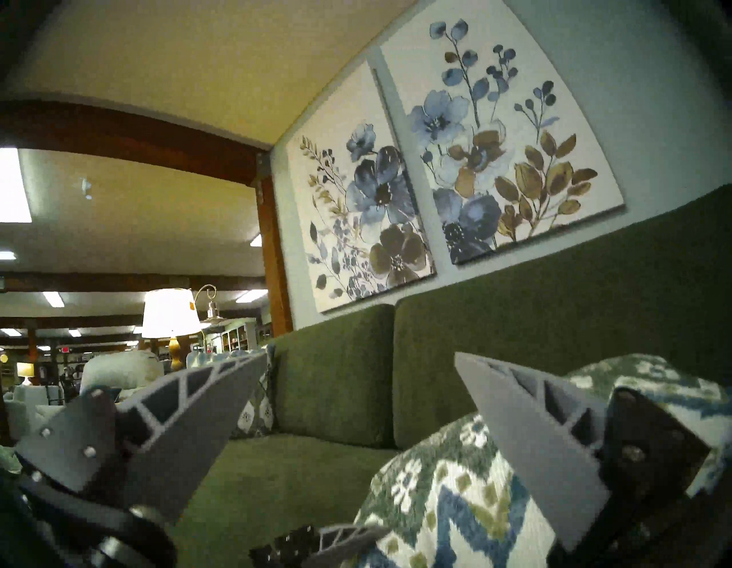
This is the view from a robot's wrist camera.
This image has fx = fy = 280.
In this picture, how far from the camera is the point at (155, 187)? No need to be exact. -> 224 centimeters
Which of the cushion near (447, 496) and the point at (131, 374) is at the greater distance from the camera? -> The point at (131, 374)
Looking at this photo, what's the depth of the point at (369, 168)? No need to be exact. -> 138 centimeters
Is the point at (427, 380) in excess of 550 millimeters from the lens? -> Yes
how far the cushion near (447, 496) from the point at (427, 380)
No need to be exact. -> 55 centimeters
